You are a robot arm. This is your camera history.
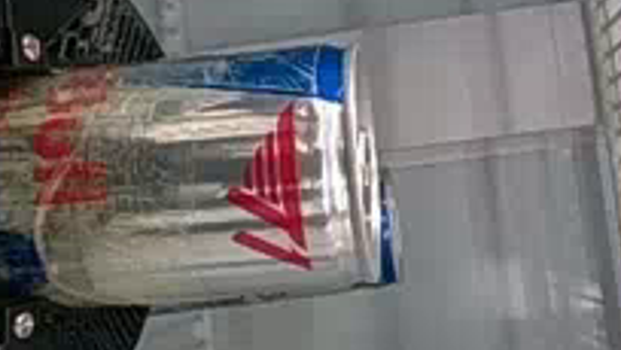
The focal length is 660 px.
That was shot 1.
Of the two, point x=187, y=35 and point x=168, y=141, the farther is point x=187, y=35.
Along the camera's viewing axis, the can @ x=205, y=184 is 133 mm out.
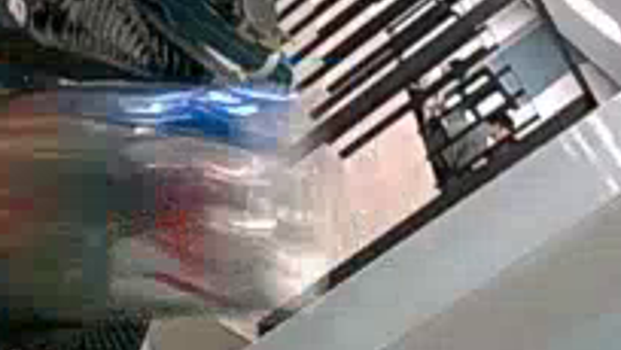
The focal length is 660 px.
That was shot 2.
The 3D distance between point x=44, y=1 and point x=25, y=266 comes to 54 mm.
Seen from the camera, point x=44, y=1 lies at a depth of 140 mm.
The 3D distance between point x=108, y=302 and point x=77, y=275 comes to 10 mm.
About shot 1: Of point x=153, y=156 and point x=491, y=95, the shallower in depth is point x=153, y=156.
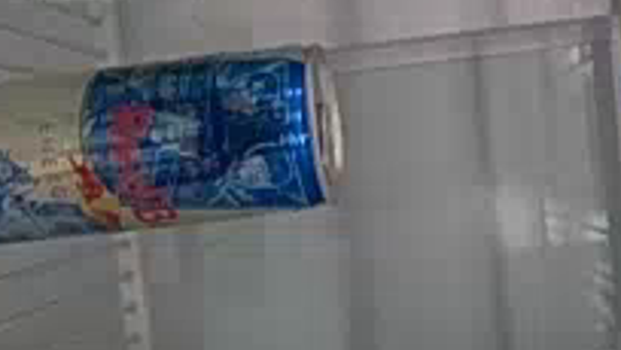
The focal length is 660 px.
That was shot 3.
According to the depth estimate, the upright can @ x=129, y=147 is 196 mm from the camera.
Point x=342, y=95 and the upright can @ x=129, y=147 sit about 186 mm from each other.
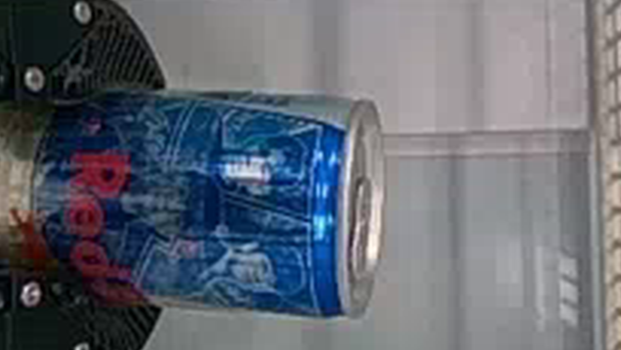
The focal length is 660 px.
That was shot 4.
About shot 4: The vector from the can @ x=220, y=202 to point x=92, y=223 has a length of 30 mm.
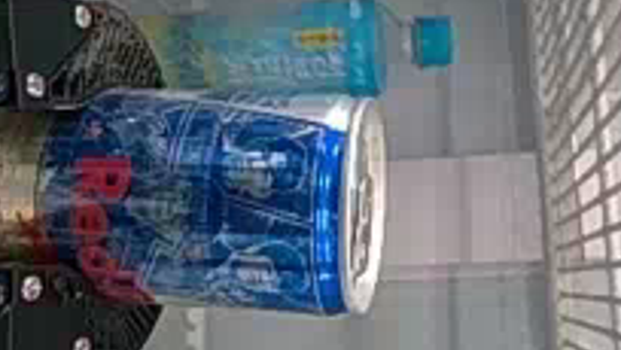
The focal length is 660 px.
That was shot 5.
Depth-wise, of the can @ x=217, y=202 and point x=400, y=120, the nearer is the can @ x=217, y=202.
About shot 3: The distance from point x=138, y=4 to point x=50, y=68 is 58 mm.
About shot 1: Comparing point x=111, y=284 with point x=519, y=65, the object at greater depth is point x=519, y=65.
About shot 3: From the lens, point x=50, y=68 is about 367 mm away.
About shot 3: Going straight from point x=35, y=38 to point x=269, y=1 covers 123 mm.
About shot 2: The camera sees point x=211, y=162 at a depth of 140 mm.
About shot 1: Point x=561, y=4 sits 425 mm from the camera.
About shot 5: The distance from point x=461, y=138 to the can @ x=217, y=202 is 414 mm.
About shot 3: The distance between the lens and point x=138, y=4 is 374 mm.
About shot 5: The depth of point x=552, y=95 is 478 mm.
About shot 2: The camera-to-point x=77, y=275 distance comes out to 141 mm.
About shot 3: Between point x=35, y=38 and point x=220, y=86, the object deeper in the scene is point x=35, y=38.
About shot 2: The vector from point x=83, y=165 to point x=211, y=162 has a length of 25 mm.
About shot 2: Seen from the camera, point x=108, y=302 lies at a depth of 146 mm.
